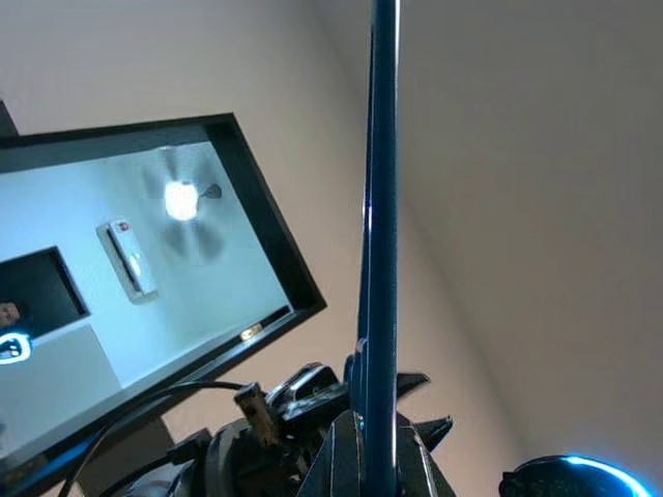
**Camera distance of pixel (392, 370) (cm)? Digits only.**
8.0

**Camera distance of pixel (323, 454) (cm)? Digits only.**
8.1

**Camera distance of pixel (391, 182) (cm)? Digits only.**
8.5

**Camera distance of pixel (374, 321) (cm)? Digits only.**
8.3

